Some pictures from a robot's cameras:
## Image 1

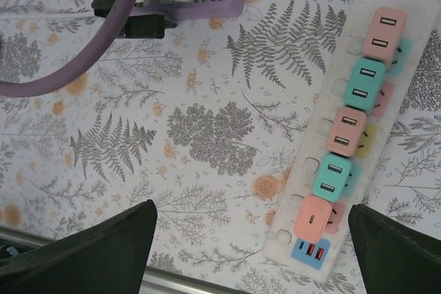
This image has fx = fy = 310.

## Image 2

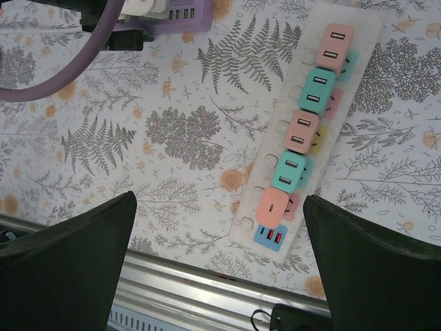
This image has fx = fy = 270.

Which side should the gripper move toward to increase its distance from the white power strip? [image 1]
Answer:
left
